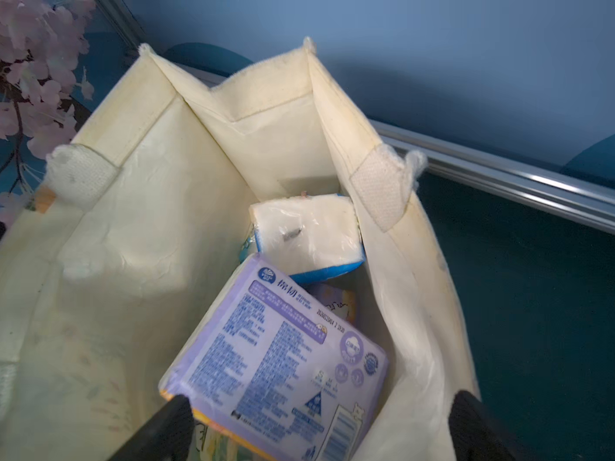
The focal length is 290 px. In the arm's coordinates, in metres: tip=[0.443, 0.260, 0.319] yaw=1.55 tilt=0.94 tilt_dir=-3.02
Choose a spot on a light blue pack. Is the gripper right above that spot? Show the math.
Light blue pack: at (309, 234)
Where the gripper would land: (364, 416)
Offset right in the picture ≈ -0.024 m
Offset up in the picture ≈ 0.115 m
Picture right, in the arm's axes = (cos(yaw), sin(yaw)) = (cos(1.55), sin(1.55)) = (0.021, 1.000)
Picture up, in the arm's axes = (-sin(yaw), cos(yaw)) = (-1.000, 0.021)
Move = offset right × picture right + offset up × picture up = -0.024 × (0.021, 1.000) + 0.115 × (-1.000, 0.021) = (-0.116, -0.022) m
Goal = tip + move = (0.443, 0.260) + (-0.116, -0.022) = (0.327, 0.238) m
Distance to move = √((-0.116)² + (-0.022)²) = 0.118 m
Lined up (within 0.02 m)? 0.118 ≥ 0.02, so no
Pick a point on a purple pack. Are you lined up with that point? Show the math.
Purple pack: at (280, 358)
Where the gripper would land: (364, 416)
Offset right in the picture ≈ -0.037 m
Offset up in the picture ≈ 0.029 m
Picture right, in the arm's axes = (cos(yaw), sin(yaw)) = (cos(1.55), sin(1.55)) = (0.021, 1.000)
Picture up, in the arm's axes = (-sin(yaw), cos(yaw)) = (-1.000, 0.021)
Move = offset right × picture right + offset up × picture up = -0.037 × (0.021, 1.000) + 0.029 × (-1.000, 0.021) = (-0.030, -0.036) m
Goal = tip + move = (0.443, 0.260) + (-0.030, -0.036) = (0.413, 0.224) m
Distance to move = √((-0.030)² + (-0.036)²) = 0.047 m
Lined up (within 0.02 m)? 0.047 ≥ 0.02, so no
